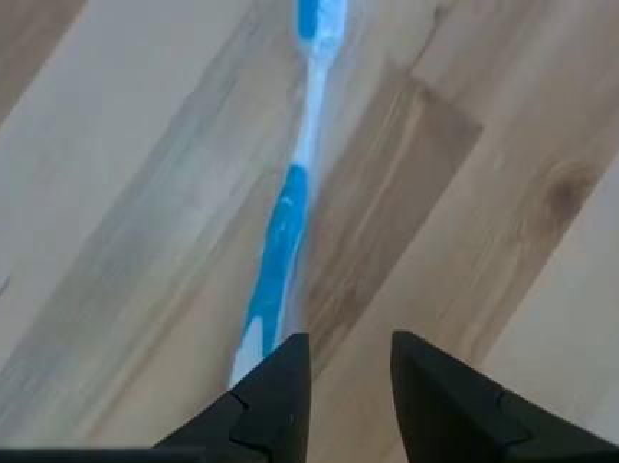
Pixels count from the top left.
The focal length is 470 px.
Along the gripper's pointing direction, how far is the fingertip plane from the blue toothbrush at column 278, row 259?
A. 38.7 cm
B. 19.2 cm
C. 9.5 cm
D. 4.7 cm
D. 4.7 cm
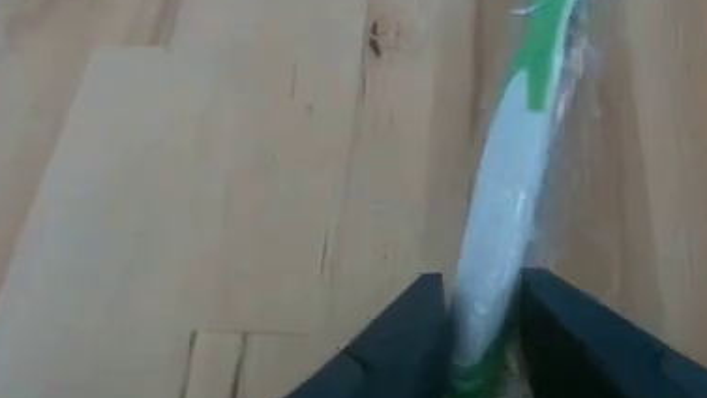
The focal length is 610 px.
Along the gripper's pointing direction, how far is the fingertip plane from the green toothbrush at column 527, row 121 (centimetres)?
2.1 cm
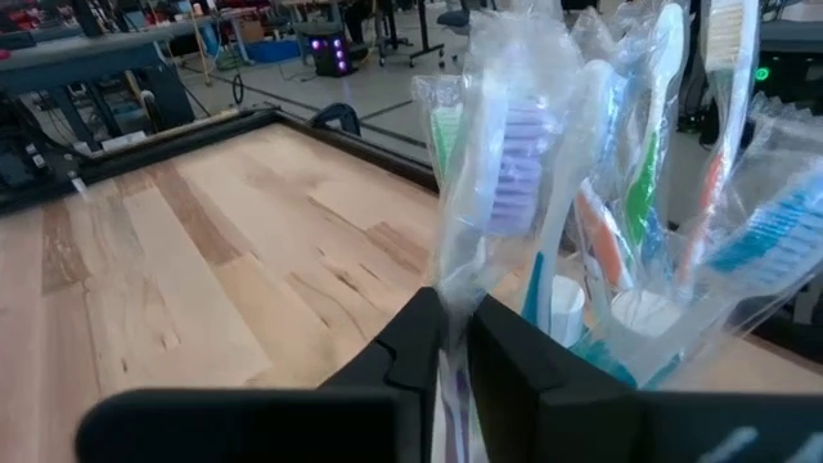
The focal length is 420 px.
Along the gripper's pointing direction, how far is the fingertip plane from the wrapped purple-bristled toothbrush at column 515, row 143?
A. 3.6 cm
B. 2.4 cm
B. 2.4 cm
